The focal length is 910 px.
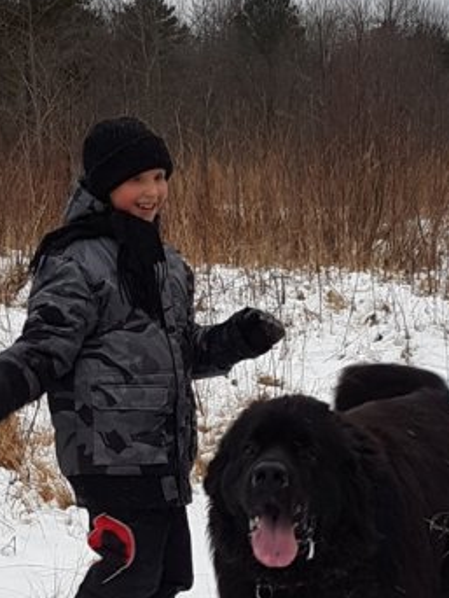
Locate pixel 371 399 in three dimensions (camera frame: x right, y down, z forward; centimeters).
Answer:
(59, 41, 365)

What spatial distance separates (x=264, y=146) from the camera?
975cm

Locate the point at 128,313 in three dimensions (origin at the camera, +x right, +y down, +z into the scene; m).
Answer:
(-0.30, 0.05, 2.82)

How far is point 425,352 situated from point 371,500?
520 centimetres

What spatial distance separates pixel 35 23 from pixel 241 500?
50.4ft

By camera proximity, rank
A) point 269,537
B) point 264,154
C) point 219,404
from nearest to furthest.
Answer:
point 269,537 < point 219,404 < point 264,154

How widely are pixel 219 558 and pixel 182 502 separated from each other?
0.96 ft

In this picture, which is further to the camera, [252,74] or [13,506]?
[252,74]

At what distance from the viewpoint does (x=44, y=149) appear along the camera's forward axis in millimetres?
8748

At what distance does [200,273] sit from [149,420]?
5.76 metres

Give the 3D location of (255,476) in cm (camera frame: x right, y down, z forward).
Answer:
(8, 47, 239)

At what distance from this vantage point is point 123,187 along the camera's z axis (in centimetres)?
292

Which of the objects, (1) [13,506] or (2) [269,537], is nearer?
(2) [269,537]

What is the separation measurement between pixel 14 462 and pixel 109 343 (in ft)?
8.68

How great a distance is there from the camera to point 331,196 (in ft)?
30.6

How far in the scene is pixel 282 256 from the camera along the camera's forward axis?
30.2ft

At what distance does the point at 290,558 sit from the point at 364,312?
595cm

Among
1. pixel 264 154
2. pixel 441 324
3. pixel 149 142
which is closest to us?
pixel 149 142

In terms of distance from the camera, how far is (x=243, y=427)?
2.60m

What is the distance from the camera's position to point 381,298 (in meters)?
8.40

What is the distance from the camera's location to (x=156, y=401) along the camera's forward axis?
2.82 metres

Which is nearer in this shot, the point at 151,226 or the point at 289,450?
the point at 289,450

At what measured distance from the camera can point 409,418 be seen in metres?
3.22
